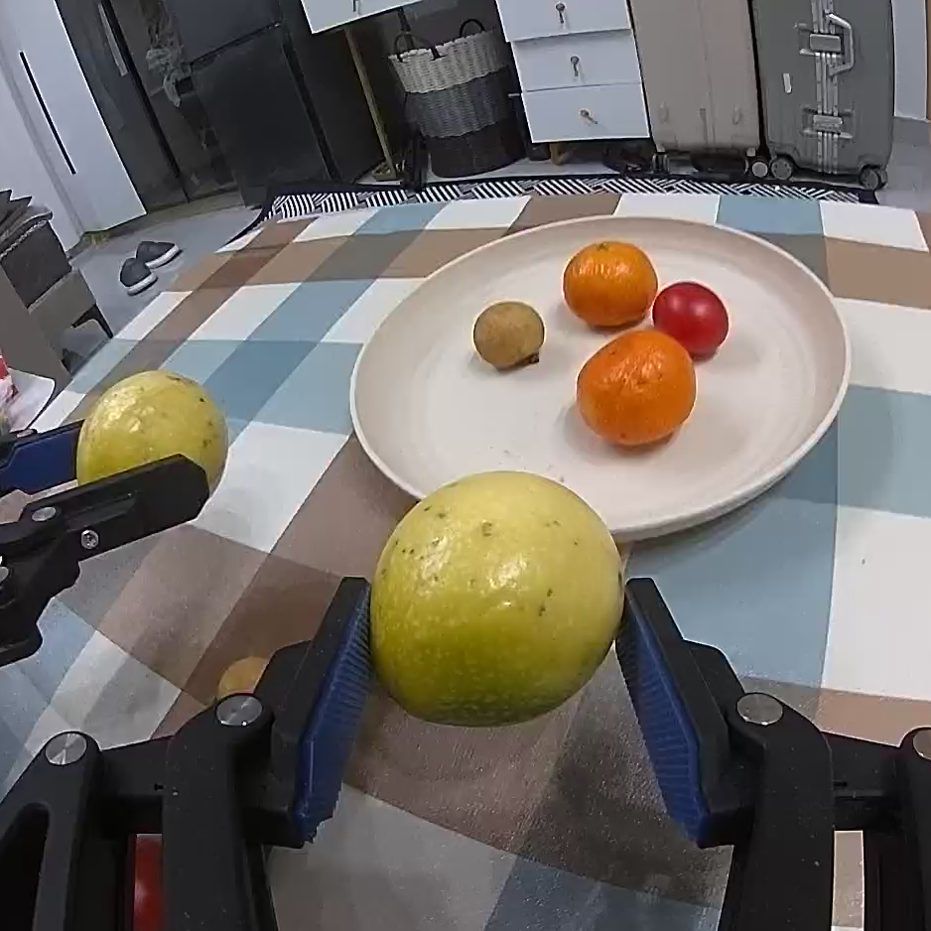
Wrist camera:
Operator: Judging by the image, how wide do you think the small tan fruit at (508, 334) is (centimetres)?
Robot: 3
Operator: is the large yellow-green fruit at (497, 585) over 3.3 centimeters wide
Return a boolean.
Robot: True
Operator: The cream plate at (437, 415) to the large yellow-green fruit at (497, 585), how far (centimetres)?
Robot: 16
